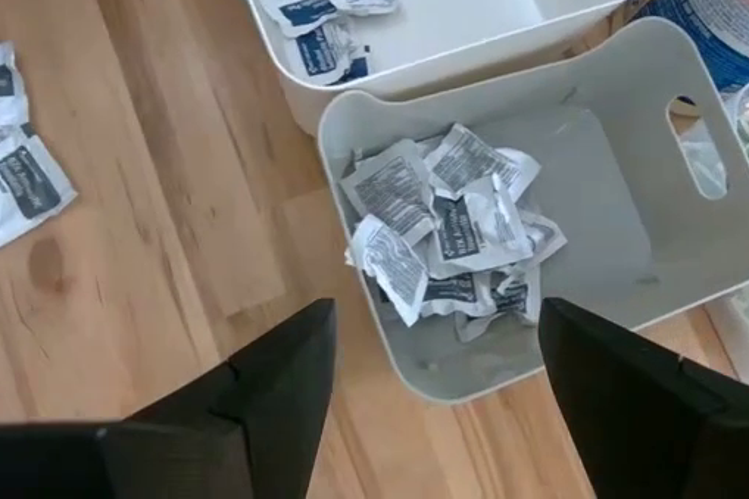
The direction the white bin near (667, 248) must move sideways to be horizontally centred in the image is left.
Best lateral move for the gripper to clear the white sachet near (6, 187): right.
